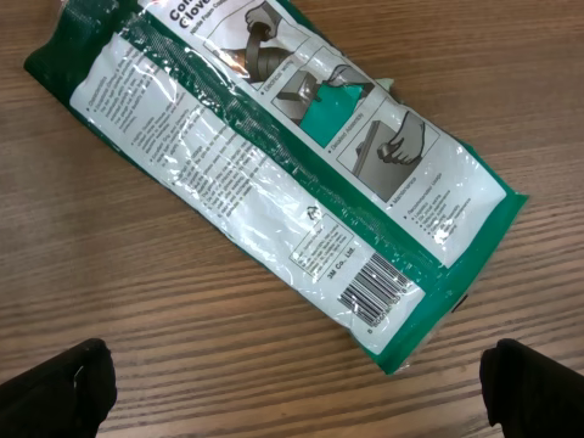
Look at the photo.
> If y grows downward from the top of the photo, does the barcode have a bigger y than the package?
Yes
> With y growing downward, would a filter keeping objects whose y is smaller than the y of the barcode keep the package?
Yes
